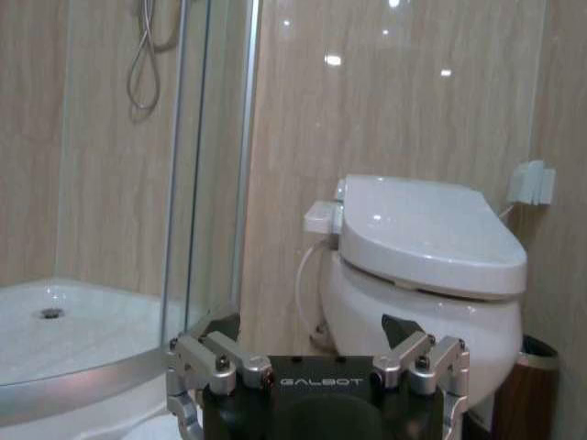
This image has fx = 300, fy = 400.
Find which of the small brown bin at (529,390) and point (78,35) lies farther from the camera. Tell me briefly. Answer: Point (78,35) is further away.
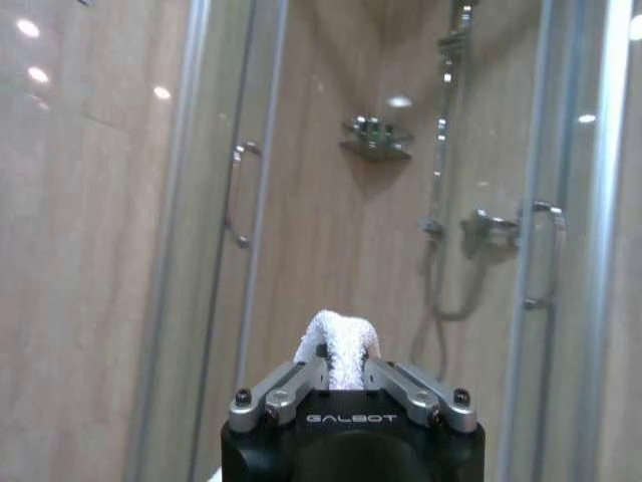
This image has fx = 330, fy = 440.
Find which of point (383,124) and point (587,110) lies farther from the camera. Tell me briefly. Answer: Point (383,124) is further away.
